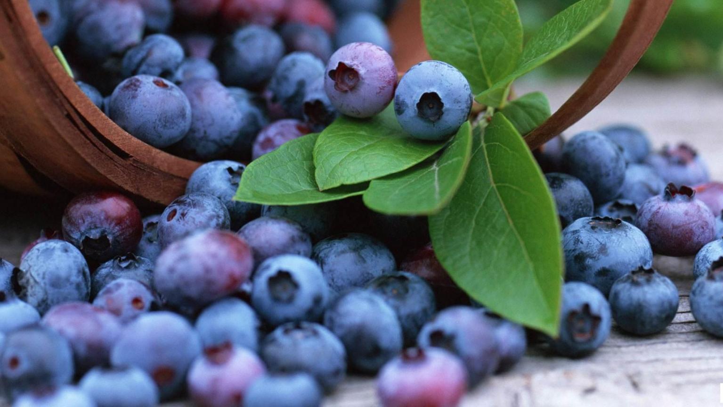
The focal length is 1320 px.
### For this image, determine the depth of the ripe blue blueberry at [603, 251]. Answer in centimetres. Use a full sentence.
From where the picture was taken, the ripe blue blueberry at [603, 251] is about 23.7 centimeters away.

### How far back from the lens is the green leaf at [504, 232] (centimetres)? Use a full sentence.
The green leaf at [504, 232] appears at a camera distance of 21.9 centimeters.

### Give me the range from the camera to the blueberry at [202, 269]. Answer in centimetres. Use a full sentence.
From where the picture was taken, the blueberry at [202, 269] is about 21.3 centimeters away.

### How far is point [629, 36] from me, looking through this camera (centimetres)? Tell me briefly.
Measured from the camera, point [629, 36] is 22.7 centimeters away.

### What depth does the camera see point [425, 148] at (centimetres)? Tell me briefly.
Looking through the camera, point [425, 148] is about 23.7 centimeters away.

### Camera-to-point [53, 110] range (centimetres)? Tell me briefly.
The camera sees point [53, 110] at a depth of 23.4 centimeters.

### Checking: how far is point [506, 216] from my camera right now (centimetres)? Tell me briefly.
The distance between the lens and point [506, 216] is 22.1 centimeters.

